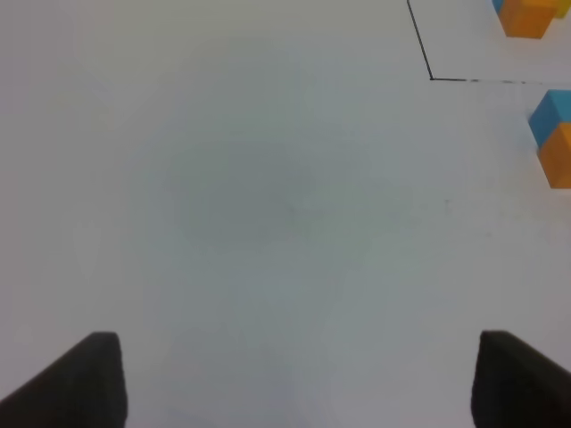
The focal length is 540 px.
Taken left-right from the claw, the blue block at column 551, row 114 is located 23 cm to the right.
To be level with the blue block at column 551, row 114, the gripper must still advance 37 cm.
